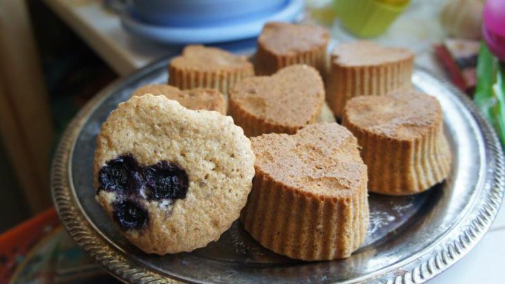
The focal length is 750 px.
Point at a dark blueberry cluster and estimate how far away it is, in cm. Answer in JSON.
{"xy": [137, 181], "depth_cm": 31.2}
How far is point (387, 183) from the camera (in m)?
0.361
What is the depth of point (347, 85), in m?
0.405
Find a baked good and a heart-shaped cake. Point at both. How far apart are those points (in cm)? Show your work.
Baked good: pixel (172, 174), depth ≈ 31.3 cm
Heart-shaped cake: pixel (308, 193), depth ≈ 31.4 cm
Difference across the image ≈ 5.8 cm
Depth difference = 31.4 - 31.3 = 0.1 cm
Straight-line distance = √(difference across the image² + depth difference²) = √(5.8² + 0.1²) = 5.8 cm
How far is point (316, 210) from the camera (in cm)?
31.6
